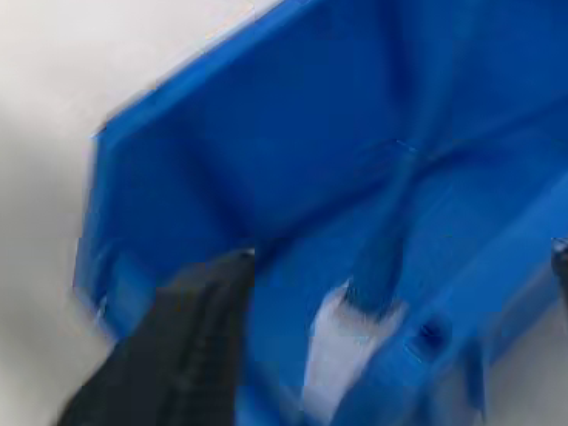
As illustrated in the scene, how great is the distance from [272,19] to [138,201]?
0.070 metres

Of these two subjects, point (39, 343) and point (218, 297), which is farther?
point (39, 343)

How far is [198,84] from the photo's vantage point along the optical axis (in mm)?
185

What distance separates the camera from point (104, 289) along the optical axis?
0.189 m

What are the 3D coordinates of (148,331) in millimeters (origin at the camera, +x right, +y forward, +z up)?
(-16, 74, -14)

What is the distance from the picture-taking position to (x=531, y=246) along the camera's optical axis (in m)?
0.121

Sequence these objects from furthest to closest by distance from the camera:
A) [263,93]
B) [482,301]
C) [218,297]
[263,93] > [482,301] > [218,297]

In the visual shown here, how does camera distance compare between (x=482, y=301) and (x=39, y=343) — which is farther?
(x=39, y=343)

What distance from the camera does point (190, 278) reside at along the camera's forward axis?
3.47 inches

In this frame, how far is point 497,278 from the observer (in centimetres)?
11.9

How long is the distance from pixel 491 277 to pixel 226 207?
0.368 ft

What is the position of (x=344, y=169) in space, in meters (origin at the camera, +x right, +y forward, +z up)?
(0.023, 0.231, 0.017)

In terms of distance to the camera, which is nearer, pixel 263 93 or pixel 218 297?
pixel 218 297

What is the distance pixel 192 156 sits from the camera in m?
0.195

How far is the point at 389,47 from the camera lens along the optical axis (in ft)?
0.708

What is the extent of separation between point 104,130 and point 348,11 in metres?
0.087

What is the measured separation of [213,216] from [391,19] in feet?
0.302

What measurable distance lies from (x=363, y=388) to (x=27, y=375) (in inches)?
6.82

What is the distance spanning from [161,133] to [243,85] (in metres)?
0.031

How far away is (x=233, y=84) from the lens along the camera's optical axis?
0.631 ft

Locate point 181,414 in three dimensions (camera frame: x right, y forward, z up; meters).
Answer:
(-0.011, 0.065, -0.021)

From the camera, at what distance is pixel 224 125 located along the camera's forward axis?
0.198 metres

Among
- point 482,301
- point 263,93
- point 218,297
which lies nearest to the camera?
point 218,297
